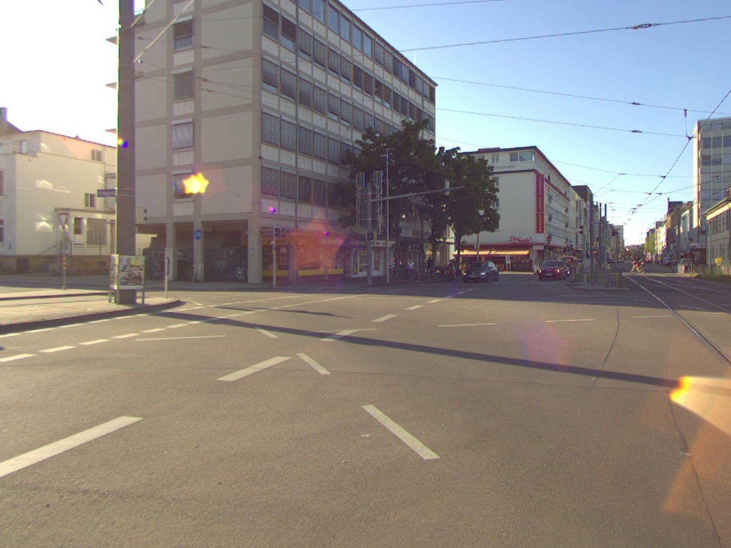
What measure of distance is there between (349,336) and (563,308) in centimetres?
828

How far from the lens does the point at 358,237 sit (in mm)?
37613

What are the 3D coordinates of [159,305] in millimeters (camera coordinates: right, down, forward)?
(-5587, 824, 14515)

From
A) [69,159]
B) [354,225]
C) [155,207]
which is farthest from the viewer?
[69,159]

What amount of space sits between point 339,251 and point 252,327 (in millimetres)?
28063

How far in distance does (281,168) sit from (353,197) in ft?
20.2

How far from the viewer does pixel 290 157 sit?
1297 inches

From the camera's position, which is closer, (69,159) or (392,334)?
(392,334)

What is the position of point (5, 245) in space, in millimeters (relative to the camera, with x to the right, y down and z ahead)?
(-28579, -2186, 42530)

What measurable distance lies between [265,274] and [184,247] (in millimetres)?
5825

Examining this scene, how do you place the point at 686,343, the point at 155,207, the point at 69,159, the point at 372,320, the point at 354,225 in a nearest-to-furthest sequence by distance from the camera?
the point at 686,343 → the point at 372,320 → the point at 155,207 → the point at 354,225 → the point at 69,159

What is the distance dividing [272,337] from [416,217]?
139 feet

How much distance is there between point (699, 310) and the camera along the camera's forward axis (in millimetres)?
14379

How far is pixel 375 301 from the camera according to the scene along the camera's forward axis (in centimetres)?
1747

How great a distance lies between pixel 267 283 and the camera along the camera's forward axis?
3066cm

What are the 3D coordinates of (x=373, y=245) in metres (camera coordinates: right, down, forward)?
(0.62, -2.04, 39.59)

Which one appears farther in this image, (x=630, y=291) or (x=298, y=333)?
(x=630, y=291)

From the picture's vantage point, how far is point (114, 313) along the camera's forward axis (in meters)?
12.6

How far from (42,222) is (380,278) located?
93.9 ft

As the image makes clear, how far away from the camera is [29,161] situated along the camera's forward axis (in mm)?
42883

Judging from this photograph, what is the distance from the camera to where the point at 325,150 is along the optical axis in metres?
36.3

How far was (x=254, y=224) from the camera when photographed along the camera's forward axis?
3043 centimetres

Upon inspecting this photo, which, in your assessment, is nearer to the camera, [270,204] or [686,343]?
[686,343]
